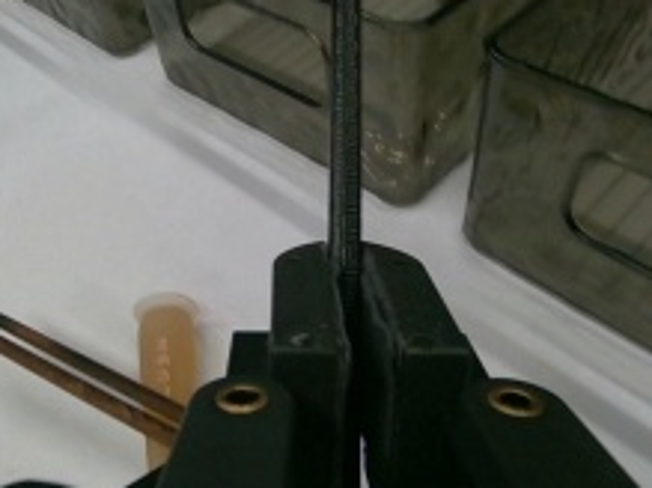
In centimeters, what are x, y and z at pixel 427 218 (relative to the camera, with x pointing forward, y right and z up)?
(24.0, 3.6, 0.9)

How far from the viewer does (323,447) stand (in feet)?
0.245

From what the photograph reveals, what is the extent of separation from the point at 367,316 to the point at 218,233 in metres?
0.165

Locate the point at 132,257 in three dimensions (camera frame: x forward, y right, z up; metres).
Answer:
(0.240, -0.073, -0.005)

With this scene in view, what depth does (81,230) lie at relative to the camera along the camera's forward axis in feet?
0.826

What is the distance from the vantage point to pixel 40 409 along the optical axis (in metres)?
0.201

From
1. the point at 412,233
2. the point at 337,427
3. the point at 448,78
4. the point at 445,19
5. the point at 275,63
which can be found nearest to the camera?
the point at 337,427

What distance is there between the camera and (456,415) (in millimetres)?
71

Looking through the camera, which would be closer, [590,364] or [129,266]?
[590,364]

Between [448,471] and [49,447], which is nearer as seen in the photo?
[448,471]

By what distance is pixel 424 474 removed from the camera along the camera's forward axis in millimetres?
75

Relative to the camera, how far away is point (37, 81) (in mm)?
325

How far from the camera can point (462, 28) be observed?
20.3 cm

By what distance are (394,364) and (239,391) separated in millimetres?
18

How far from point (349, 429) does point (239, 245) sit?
0.163 metres

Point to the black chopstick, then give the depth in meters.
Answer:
(346, 81), 0.098 meters

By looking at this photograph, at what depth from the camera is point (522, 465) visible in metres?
0.060

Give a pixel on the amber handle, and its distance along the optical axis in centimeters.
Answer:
[168, 349], 19.3 centimeters

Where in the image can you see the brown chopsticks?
[78, 373]
